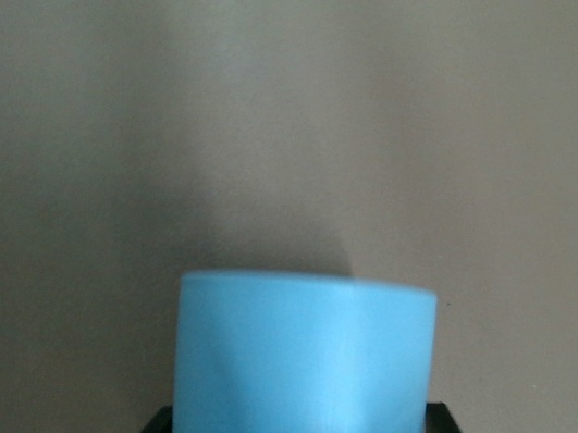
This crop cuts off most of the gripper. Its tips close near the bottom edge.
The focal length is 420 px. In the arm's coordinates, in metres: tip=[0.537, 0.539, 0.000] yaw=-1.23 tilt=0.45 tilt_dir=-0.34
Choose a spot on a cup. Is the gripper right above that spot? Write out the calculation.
Cup: pixel (300, 385)
Where the gripper would land: (305, 416)
Gap right in the picture ≈ -0.016 m
Gap up in the picture ≈ 0.014 m
Picture right, in the arm's axes = (cos(yaw), sin(yaw)) = (cos(-1.23), sin(-1.23)) = (0.334, -0.942)
Picture up, in the arm's axes = (-sin(yaw), cos(yaw)) = (0.942, 0.334)
Move = gap right × picture right + gap up × picture up = -0.016 × (0.334, -0.942) + 0.014 × (0.942, 0.334) = (0.008, 0.020) m
Goal = tip + move = (0.537, 0.539) + (0.008, 0.020) = (0.545, 0.559) m
Length of the move = √(0.008² + 0.020²) = 0.022 m
Lined up (within 0.02 m)? 0.022 ≥ 0.02, so no
